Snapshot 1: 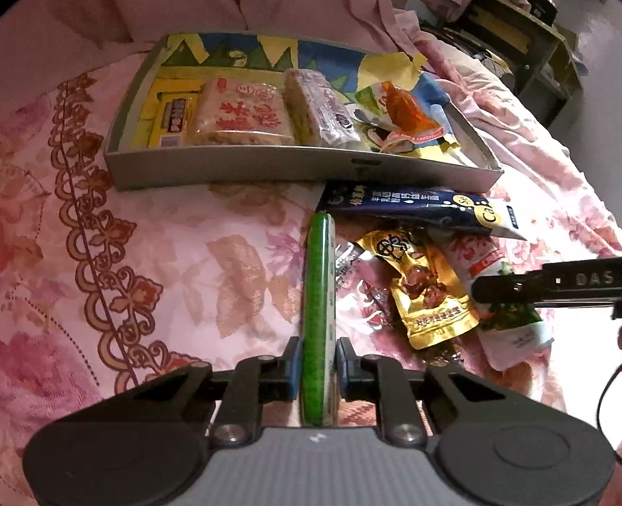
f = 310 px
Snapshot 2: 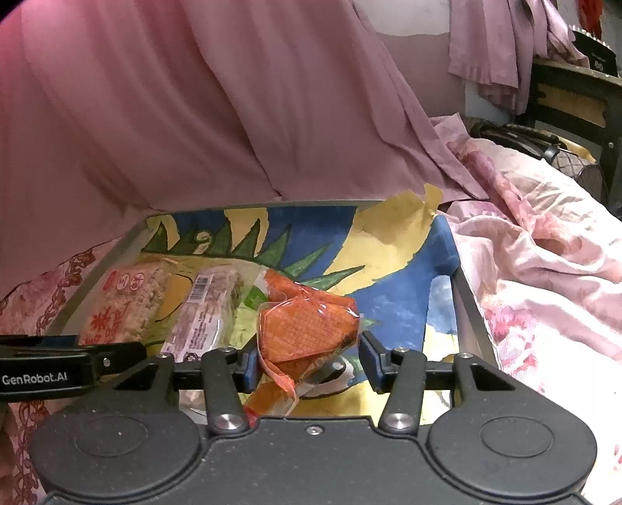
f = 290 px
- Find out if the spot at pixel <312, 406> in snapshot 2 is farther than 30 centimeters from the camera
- No.
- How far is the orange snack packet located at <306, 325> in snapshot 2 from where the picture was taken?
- Maybe 12.5 centimeters.
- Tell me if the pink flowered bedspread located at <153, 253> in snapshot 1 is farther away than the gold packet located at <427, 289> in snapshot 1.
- No.
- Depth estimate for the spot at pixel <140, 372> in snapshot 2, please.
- Depth: 7.6 centimeters.
